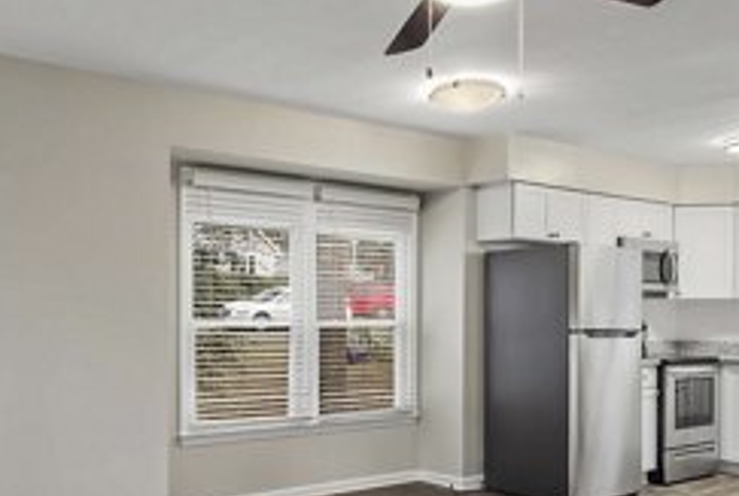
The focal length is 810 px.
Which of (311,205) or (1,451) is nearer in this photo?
(1,451)

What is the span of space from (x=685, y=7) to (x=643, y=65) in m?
0.80

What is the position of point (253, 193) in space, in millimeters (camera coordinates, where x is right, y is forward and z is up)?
(-803, 5427, 352)

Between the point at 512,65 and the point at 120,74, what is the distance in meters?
2.07

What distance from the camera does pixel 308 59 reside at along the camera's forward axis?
427 cm

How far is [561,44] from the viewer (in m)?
4.16

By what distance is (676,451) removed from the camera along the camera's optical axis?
21.9 ft

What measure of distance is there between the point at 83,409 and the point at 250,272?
1.68 m

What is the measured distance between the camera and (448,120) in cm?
571

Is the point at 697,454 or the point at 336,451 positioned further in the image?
the point at 697,454

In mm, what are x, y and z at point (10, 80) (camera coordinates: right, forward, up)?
(-1833, 3992, 845)

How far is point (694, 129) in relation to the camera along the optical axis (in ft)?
19.7

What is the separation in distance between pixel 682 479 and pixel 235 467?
367 centimetres

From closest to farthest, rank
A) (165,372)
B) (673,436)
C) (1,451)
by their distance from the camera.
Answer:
(1,451) < (165,372) < (673,436)

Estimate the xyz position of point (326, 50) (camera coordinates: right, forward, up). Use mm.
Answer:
(-242, 4138, 957)

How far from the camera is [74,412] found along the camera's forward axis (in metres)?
4.05

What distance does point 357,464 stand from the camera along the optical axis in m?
5.96

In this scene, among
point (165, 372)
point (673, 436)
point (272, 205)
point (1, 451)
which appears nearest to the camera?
point (1, 451)

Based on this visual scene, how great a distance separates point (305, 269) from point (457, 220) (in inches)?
50.1

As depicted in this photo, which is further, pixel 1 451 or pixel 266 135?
pixel 266 135

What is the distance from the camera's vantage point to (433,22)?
294cm

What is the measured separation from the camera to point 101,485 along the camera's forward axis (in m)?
4.12

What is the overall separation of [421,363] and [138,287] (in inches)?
107
